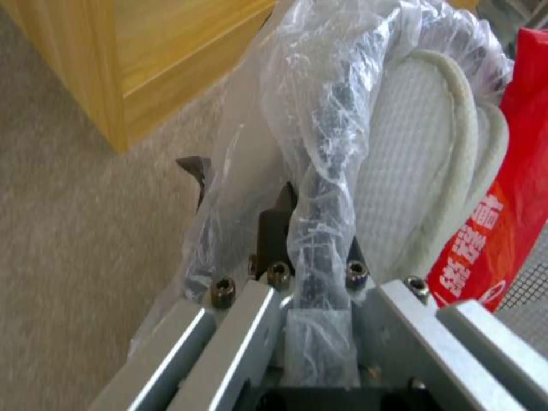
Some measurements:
Prompt: Estimate the distance from the camera to the point at (417, 132).
A. 151 millimetres
B. 53 millimetres
C. 89 millimetres
Response: A

Prompt: Estimate the distance from the camera to the point at (395, 143).
A. 153 millimetres
B. 311 millimetres
Response: A

Prompt: Estimate the distance from the camera to the point at (368, 196).
A. 46 millimetres
B. 154 millimetres
C. 68 millimetres
D. 103 millimetres
Response: B

Prompt: Estimate the distance from the camera to the point at (95, 100).
A. 1656 millimetres
B. 630 millimetres
C. 389 millimetres
D. 1022 millimetres
Response: C

Prompt: Estimate the distance from the camera to the point at (45, 237).
A. 361 millimetres
B. 577 millimetres
C. 226 millimetres
Response: A

